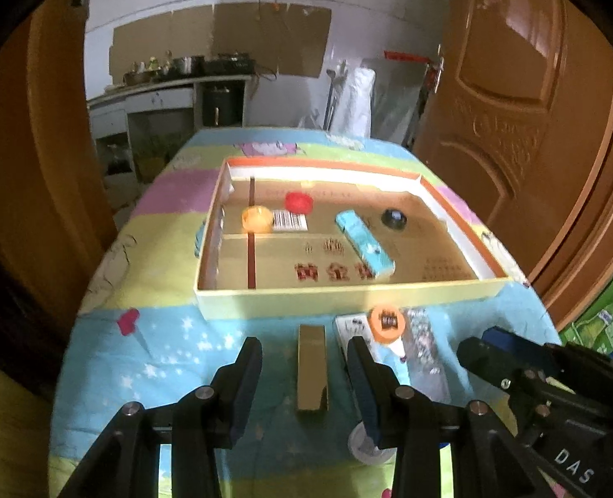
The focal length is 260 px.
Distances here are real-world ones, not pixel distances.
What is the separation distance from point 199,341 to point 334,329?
9.7cm

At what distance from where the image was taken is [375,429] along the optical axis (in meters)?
0.06

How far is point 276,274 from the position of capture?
0.698 ft

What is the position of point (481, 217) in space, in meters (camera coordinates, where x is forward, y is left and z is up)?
(0.659, -0.541, 0.112)

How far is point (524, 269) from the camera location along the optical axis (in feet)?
1.56

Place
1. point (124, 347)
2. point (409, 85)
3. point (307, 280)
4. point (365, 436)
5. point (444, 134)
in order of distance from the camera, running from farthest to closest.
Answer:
point (409, 85) → point (444, 134) → point (307, 280) → point (124, 347) → point (365, 436)

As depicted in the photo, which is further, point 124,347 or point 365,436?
point 124,347

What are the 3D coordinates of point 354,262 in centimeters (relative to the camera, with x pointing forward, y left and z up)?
(23.6, -4.5, -1.2)

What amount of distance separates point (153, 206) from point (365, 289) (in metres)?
0.26

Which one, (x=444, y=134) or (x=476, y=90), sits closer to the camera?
(x=476, y=90)

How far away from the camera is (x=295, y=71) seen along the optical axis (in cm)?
167.6

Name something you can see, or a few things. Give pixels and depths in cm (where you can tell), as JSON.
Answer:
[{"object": "teal box", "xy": [364, 243], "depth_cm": 23.9}, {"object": "pale round cap", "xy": [368, 449], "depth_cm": 11.3}, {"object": "kitchen counter", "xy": [163, 90], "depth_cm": 118.3}, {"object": "clear foil packet", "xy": [428, 344]}, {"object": "wooden door", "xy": [518, 132]}, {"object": "orange-capped tube", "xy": [387, 323], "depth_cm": 17.7}]

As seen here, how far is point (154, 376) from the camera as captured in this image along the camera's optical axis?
0.429 ft

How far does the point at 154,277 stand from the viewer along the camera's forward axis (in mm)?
192

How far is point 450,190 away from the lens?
45.1cm

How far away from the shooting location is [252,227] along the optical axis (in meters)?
0.24

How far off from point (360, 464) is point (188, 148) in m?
0.54

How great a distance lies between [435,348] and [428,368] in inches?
0.72
